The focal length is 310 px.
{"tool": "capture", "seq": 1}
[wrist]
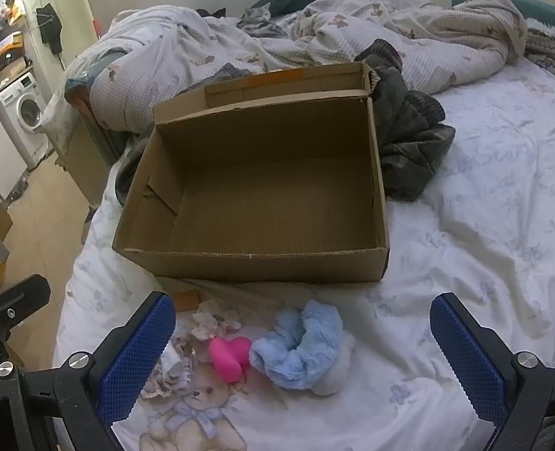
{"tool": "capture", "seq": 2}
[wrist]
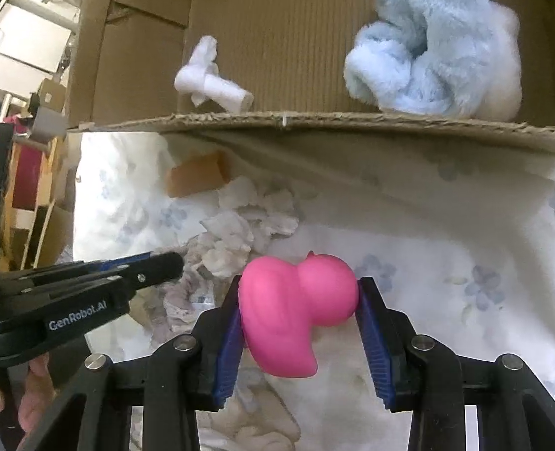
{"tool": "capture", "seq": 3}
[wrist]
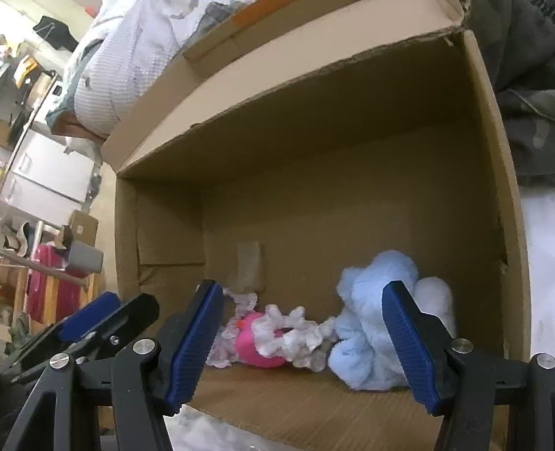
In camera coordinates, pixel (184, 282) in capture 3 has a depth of 29.7 cm.
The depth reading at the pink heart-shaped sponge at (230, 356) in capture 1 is 25.6 cm.
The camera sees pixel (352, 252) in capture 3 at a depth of 22.1 cm.
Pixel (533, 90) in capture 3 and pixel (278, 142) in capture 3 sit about 18.0 cm from each other.
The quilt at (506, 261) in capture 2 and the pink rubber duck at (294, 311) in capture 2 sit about 10.2 cm from each other.
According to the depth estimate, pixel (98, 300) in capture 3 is 20.4 cm from the camera.
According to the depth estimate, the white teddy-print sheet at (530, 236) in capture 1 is 27.7 cm from the camera.
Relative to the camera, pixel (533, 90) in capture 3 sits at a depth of 12.5 cm.
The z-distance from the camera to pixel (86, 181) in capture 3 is 238.3 cm.
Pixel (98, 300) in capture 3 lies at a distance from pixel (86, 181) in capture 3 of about 274.4 cm.
